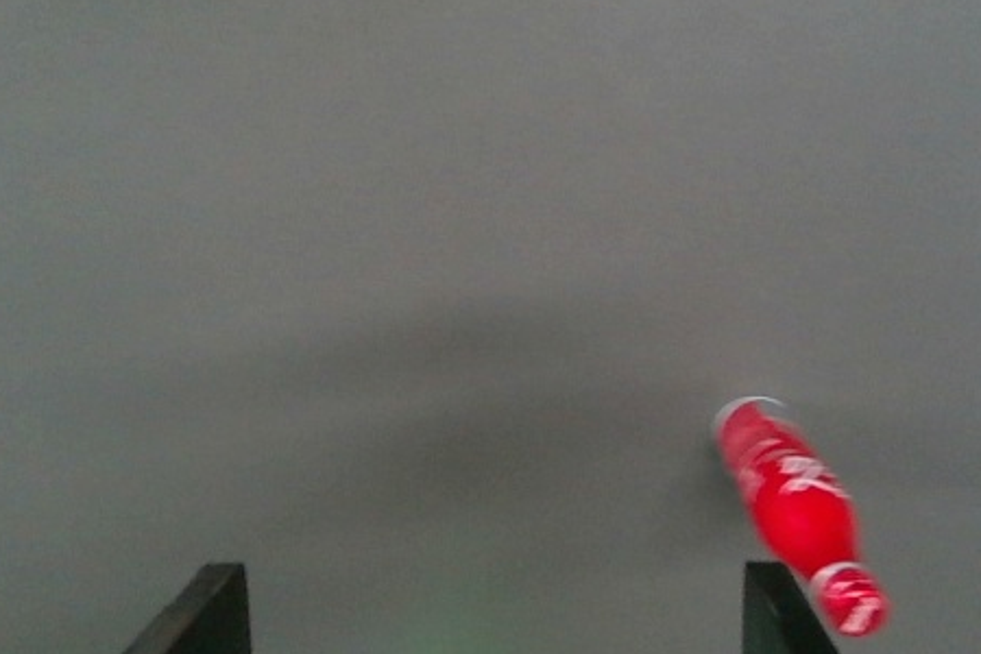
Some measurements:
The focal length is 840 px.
What gripper opening do I need for the bottle? Answer in inches. Leave out the unit. 2.0
